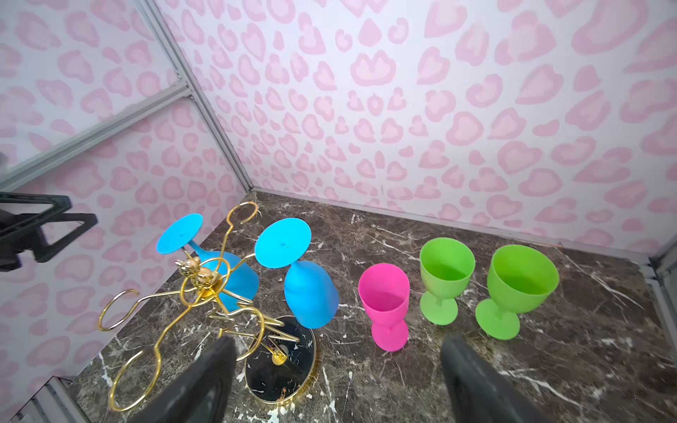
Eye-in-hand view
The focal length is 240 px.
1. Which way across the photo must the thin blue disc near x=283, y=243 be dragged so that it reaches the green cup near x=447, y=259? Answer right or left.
right
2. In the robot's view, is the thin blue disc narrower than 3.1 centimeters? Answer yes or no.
no
